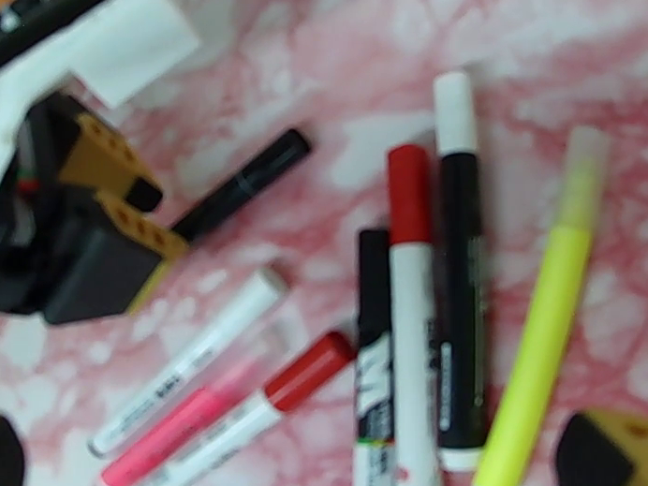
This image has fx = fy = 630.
Need to know: does aligning with the pens near (413,302) require a leftward move of the jaws?
1: Yes
2: No
Answer:
2
How far forward, along the gripper's axis, is the black pen near (249,178) from the tips of the jaws?
1: 40.1 cm
2: 27.1 cm
3: 18.3 cm
Answer:
3
the depth at the pens near (413,302)?
1: 21.3 cm
2: 14.9 cm
Answer:
1
Can you see if the black pen near (249,178) is left of the fingertips?
1: Yes
2: No
Answer:
1
